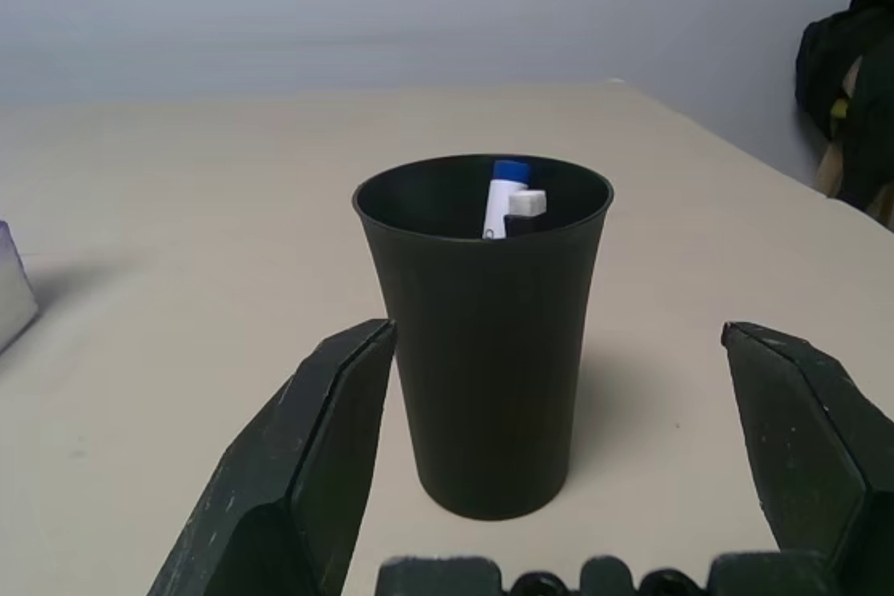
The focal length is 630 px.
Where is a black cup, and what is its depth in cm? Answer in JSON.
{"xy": [483, 358], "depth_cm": 19.6}
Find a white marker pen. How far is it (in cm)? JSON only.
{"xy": [500, 205], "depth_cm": 23.4}
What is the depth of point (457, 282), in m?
0.179
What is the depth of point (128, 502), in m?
0.240
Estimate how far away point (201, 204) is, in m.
0.552
